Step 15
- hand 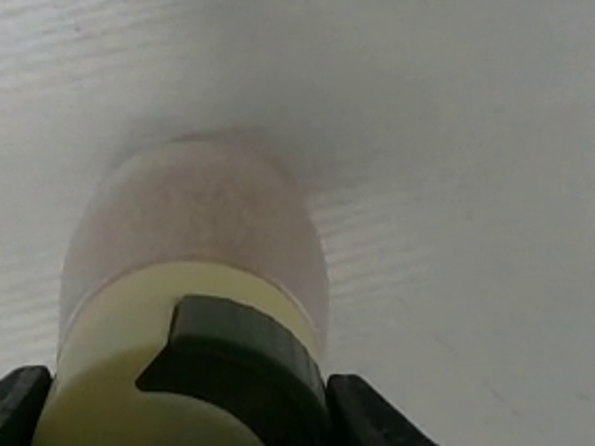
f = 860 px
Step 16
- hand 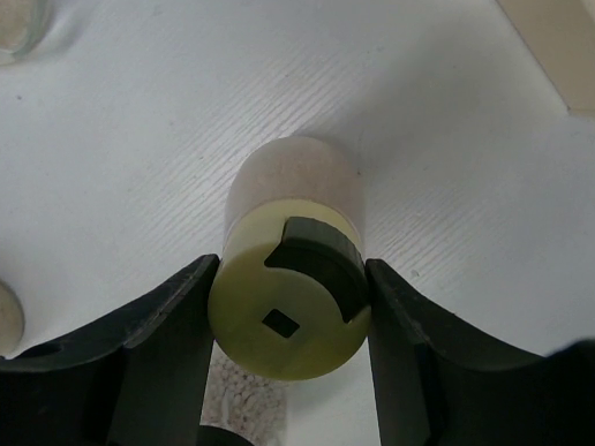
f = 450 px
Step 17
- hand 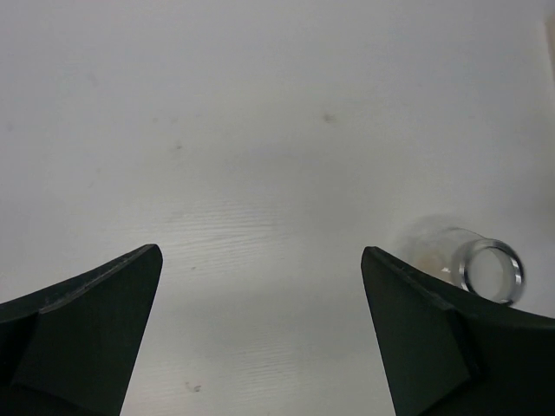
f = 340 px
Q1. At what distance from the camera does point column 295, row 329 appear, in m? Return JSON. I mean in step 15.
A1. {"estimate_m": 0.133}

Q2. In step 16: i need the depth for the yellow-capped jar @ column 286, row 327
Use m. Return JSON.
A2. {"estimate_m": 0.121}

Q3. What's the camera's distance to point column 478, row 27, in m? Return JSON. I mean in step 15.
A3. {"estimate_m": 0.236}

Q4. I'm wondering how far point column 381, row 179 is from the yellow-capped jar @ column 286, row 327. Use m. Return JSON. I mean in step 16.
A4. {"estimate_m": 0.150}

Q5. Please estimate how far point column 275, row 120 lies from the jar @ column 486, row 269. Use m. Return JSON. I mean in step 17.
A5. {"estimate_m": 0.288}

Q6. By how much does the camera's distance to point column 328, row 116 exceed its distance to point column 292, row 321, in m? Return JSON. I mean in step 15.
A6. {"estimate_m": 0.103}

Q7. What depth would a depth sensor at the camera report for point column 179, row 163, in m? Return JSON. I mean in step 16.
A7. {"estimate_m": 0.263}

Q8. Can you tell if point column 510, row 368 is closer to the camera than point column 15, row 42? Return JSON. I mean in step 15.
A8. {"estimate": false}

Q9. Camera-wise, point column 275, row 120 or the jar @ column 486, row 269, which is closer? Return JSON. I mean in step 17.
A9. {"estimate": "jar @ column 486, row 269"}

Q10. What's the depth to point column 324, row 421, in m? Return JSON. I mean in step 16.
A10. {"estimate_m": 0.294}

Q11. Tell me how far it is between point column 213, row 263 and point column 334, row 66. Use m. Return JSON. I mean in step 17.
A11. {"estimate_m": 0.308}

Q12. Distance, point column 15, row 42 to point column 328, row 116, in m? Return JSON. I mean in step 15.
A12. {"estimate_m": 0.086}

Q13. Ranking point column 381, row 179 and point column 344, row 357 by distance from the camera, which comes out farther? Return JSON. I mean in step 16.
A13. {"estimate": "point column 381, row 179"}

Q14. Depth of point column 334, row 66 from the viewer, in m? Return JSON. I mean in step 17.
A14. {"estimate_m": 0.460}

